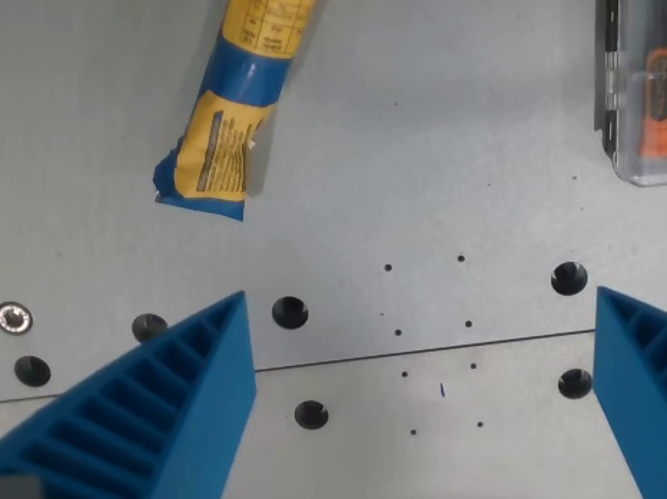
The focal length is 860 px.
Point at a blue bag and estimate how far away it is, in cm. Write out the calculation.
Position in the image: (245, 77)
Endpoints: (207, 63), (283, 89)
Size in pixels = √((283 - 207)² + (89 - 63)²) = 80 px
Real size ≈ 3.2 cm
Distance = focal length × real size / size in pixels = 860 × 3.2 / 80 = 34.4 cm
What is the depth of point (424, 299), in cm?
43.9
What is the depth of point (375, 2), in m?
0.375
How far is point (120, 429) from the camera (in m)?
0.114
